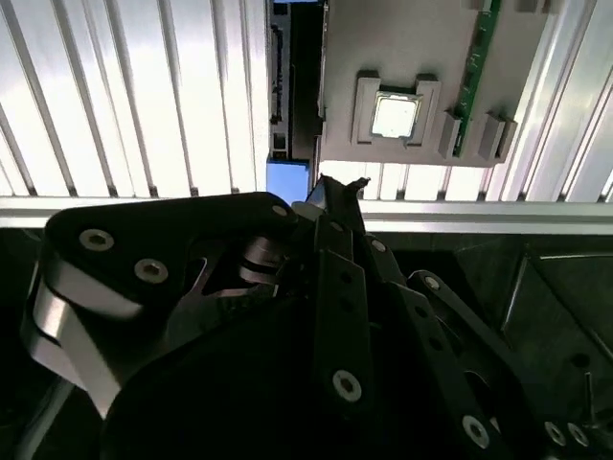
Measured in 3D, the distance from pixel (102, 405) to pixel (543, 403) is 96 mm.
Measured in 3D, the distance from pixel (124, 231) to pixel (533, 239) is 1455 mm.
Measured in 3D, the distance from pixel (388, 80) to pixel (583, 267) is 1352 mm.
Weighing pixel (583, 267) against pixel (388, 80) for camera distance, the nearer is pixel (388, 80).
